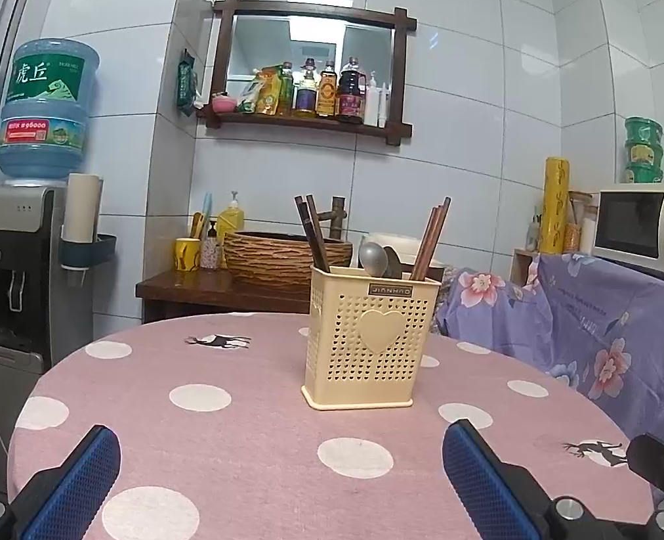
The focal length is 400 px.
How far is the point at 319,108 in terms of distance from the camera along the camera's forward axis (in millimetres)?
1335

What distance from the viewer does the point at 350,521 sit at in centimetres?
25.4

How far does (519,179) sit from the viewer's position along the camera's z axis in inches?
58.76

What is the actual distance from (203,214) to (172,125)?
0.353 metres

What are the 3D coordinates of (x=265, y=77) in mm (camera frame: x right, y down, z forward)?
(-217, -692, 1308)

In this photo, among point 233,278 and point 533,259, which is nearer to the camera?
point 233,278

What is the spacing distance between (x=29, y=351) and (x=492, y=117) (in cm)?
175.0

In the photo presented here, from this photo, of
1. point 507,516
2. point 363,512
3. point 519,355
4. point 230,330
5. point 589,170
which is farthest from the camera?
point 589,170

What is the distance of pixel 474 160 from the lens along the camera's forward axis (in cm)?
147.3

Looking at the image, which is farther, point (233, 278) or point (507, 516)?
point (233, 278)

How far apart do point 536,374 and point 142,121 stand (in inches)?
44.57

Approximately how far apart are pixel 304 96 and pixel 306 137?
0.529ft

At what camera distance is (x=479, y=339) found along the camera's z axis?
994mm

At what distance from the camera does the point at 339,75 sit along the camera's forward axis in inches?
52.72

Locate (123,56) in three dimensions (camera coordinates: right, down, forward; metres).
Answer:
(-0.587, -0.654, 0.958)

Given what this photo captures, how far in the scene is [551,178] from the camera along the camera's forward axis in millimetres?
1295

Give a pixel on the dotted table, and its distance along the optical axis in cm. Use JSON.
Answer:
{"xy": [254, 527], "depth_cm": 23.3}

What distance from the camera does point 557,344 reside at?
1100 millimetres
